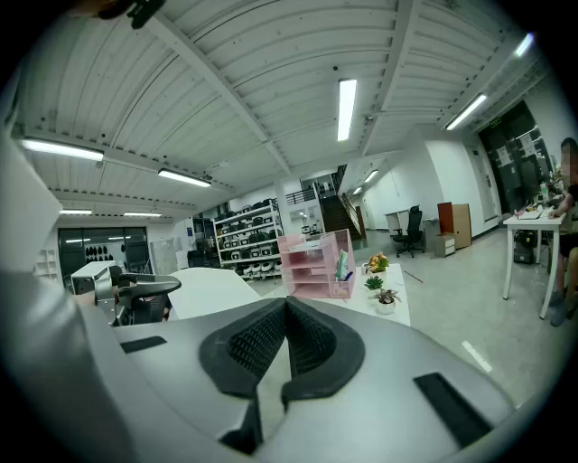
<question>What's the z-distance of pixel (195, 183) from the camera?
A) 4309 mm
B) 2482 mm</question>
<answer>B</answer>
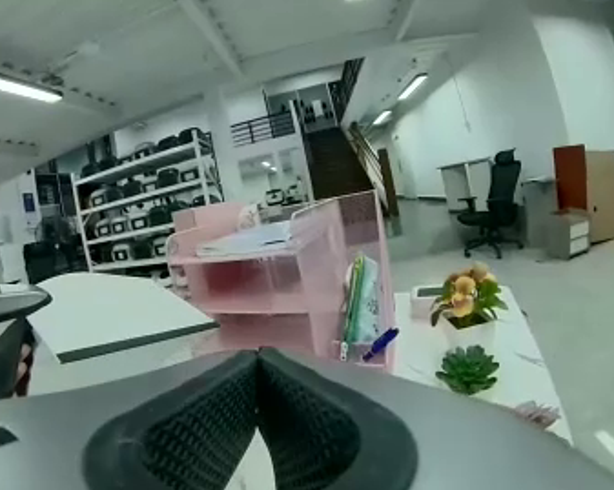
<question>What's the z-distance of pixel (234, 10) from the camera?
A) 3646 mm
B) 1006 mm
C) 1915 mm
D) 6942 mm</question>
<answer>C</answer>
